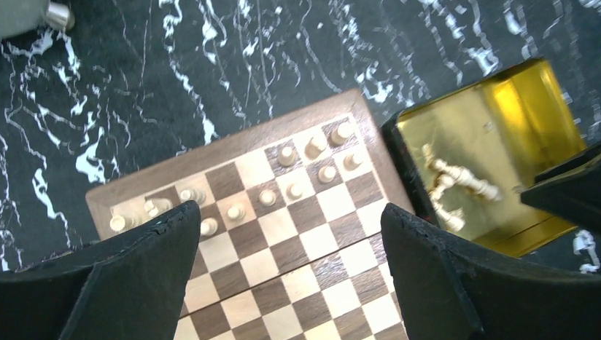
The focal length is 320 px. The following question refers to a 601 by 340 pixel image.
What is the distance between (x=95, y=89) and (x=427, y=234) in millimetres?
354

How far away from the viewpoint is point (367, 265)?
1.010 ft

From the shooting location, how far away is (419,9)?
36.1 cm

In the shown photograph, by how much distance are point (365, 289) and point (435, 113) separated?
202 millimetres

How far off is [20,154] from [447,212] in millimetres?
443

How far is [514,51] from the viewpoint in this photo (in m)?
0.366

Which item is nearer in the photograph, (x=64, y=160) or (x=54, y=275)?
(x=54, y=275)

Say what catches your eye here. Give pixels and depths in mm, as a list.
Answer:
- board (283,285): 299 mm

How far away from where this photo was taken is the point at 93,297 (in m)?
0.069

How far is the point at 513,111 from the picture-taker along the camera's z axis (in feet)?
1.166

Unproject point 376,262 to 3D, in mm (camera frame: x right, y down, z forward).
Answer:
(74, 91, 309)

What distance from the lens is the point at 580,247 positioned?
0.354 meters

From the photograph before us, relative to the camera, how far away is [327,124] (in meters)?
0.316

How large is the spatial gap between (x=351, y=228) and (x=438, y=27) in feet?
0.822

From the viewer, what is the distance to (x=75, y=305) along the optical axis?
63 millimetres

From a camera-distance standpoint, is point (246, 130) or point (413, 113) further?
point (413, 113)

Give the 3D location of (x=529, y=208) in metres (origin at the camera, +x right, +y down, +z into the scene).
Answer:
(0.252, 0.043, 0.348)

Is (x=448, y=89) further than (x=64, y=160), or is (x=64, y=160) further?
(x=448, y=89)
